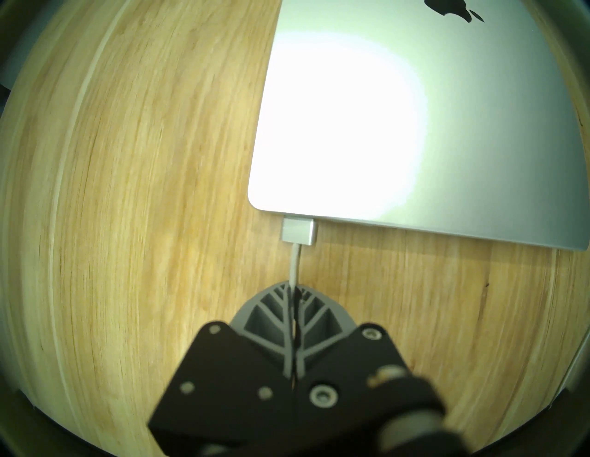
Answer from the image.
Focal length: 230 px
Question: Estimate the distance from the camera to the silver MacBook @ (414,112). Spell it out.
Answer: one hundred four millimetres

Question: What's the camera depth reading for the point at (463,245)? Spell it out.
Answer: one hundred twelve millimetres

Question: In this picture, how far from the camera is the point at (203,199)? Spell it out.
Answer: one hundred thirty millimetres

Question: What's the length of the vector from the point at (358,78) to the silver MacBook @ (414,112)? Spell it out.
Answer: thirty-three millimetres

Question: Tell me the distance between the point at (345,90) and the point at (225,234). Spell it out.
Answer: one hundred millimetres

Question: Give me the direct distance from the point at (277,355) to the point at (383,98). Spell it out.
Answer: one hundred twenty-two millimetres

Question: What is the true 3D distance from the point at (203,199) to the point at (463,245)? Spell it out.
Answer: one hundred forty-nine millimetres

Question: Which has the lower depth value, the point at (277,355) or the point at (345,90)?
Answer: the point at (277,355)

